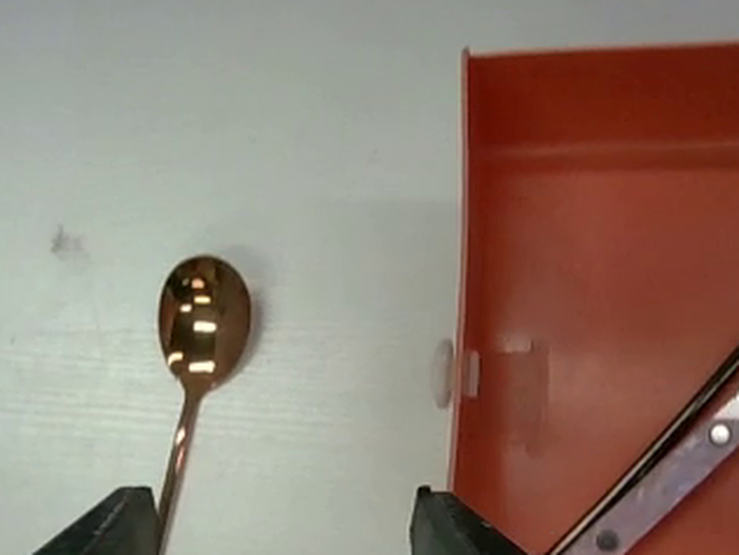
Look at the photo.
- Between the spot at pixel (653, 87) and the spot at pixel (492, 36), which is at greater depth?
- the spot at pixel (492, 36)
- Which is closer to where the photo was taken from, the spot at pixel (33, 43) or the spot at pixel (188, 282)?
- the spot at pixel (188, 282)
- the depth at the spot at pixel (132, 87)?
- approx. 42.6 cm
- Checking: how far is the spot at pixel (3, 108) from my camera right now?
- approx. 42.7 cm
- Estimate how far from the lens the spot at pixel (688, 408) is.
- approx. 28.9 cm
